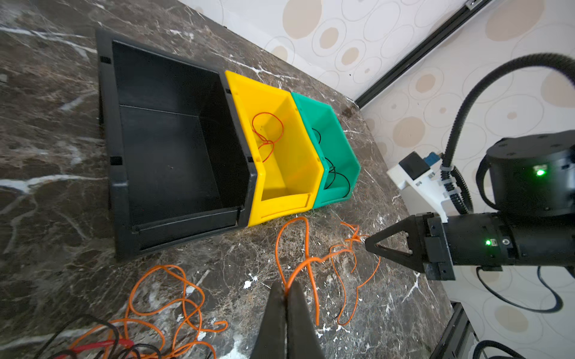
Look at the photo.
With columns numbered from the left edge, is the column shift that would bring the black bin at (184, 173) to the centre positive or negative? Positive
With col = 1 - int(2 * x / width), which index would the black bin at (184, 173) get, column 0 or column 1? Column 1
